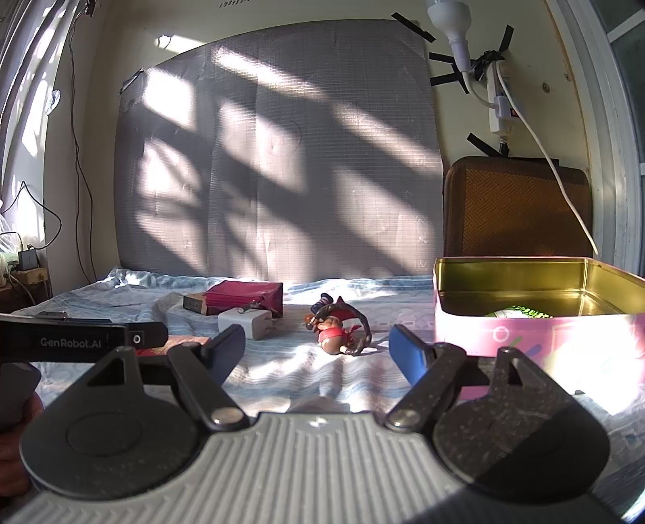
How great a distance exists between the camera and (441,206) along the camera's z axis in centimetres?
51.5

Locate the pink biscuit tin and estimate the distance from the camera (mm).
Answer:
(536, 337), 173 mm

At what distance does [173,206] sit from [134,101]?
1.063 feet

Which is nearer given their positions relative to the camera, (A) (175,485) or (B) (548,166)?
(A) (175,485)

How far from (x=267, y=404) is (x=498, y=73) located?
58.5 cm

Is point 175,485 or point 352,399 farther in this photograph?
point 352,399

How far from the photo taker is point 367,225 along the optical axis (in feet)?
1.815

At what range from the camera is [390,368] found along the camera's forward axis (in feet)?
0.870

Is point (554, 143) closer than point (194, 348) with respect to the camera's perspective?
No

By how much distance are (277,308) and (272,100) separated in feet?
1.323

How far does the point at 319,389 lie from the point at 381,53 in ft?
1.947

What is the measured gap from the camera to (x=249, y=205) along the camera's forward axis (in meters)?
0.591

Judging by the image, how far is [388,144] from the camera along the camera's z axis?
1.705 ft

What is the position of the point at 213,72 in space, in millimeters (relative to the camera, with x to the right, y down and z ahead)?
(-222, -411, 548)

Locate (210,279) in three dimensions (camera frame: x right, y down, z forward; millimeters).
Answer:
(-221, 42, 612)

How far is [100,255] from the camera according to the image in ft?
2.241

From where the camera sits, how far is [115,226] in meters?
0.660

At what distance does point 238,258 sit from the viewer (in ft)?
2.021
